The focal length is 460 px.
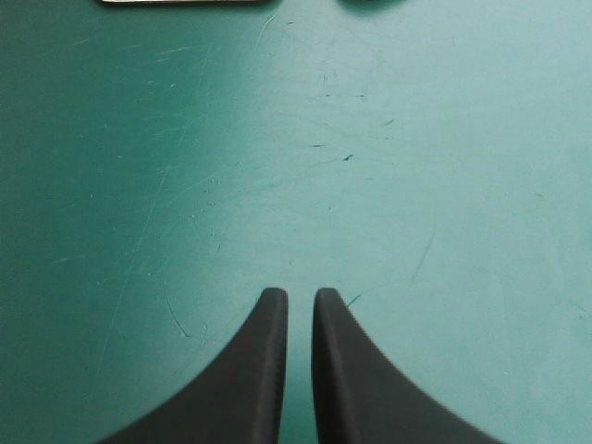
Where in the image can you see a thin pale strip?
(185,0)

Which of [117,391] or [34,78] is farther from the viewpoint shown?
[34,78]

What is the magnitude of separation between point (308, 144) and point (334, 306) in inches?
6.20

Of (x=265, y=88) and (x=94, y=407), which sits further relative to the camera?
(x=265, y=88)

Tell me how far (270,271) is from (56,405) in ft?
0.36

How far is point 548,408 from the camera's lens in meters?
0.20

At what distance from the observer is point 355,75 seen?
10.68 inches

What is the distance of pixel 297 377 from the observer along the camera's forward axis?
0.21 metres

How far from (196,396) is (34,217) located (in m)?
0.20

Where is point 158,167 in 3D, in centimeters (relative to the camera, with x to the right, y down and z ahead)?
(-7.3, -1.8, 24.6)

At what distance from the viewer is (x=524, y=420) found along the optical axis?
7.99 inches

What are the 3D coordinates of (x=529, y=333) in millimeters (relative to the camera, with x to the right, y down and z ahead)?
(110, 63, 217)

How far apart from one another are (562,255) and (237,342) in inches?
8.02

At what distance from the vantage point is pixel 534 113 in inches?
10.37

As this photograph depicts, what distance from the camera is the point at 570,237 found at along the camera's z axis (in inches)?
9.27

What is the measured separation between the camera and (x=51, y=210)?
23.5 cm

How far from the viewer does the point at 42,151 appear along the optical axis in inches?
9.74
